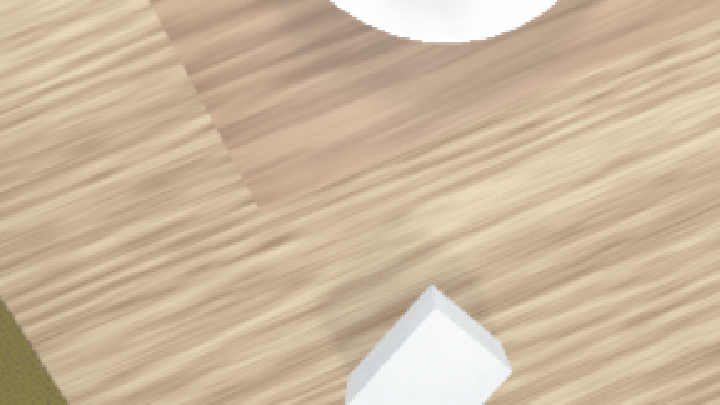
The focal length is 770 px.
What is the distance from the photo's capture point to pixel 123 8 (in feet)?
1.325

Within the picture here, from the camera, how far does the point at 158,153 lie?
41.2cm

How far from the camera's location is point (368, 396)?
1.225 feet

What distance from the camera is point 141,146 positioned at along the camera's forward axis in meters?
0.412

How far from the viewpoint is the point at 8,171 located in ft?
1.367

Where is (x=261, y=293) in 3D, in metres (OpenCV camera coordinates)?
(-0.049, 0.049, 0.419)

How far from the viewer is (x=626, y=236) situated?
0.405m

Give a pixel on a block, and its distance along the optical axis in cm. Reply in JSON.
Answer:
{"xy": [426, 378], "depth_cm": 37.1}

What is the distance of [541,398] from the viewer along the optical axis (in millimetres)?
419

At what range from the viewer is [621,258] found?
0.407 meters

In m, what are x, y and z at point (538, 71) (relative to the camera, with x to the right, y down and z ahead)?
(0.092, -0.067, 0.396)
